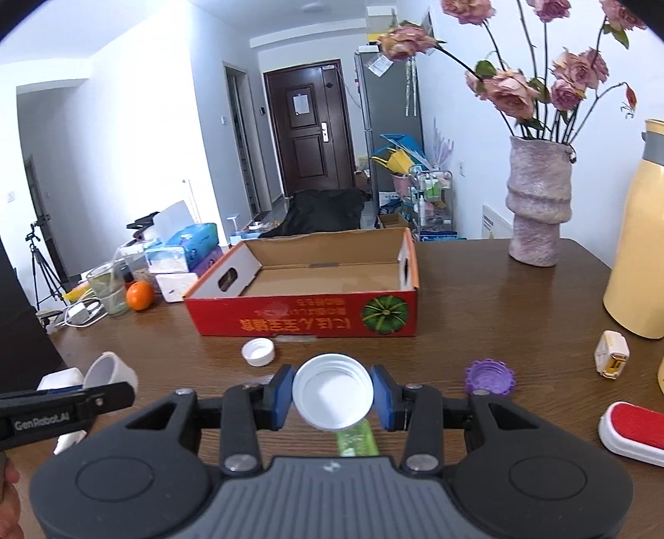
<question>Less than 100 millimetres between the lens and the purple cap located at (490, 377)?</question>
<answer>No</answer>
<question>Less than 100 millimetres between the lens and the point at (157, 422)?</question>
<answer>Yes</answer>
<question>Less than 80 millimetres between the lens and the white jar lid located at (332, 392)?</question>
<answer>No</answer>
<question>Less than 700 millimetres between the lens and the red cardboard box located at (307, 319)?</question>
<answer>Yes</answer>
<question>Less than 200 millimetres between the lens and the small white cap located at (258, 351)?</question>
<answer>No</answer>
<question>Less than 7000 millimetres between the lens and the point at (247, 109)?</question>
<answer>Yes</answer>
